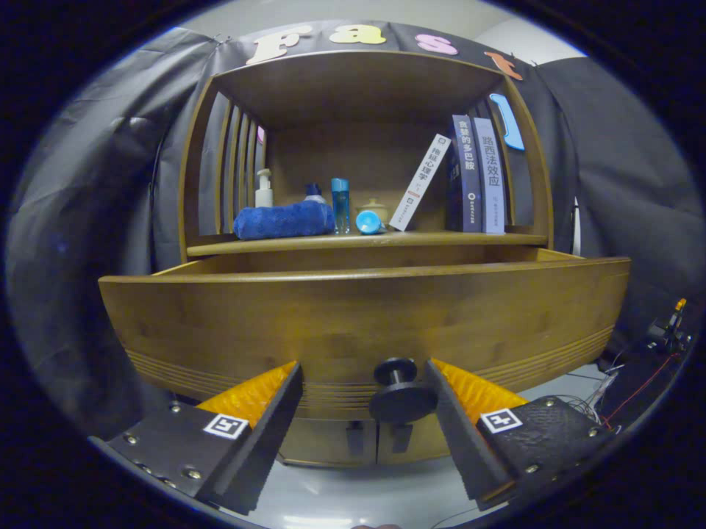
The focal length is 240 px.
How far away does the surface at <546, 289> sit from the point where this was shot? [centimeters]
13.3 cm
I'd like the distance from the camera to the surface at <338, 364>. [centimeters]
14.2 cm
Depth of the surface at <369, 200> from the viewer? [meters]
0.611 m
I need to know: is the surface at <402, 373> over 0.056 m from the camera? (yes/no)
Yes
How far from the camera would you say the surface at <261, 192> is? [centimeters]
50.9 cm
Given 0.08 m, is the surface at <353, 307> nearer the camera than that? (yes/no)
No
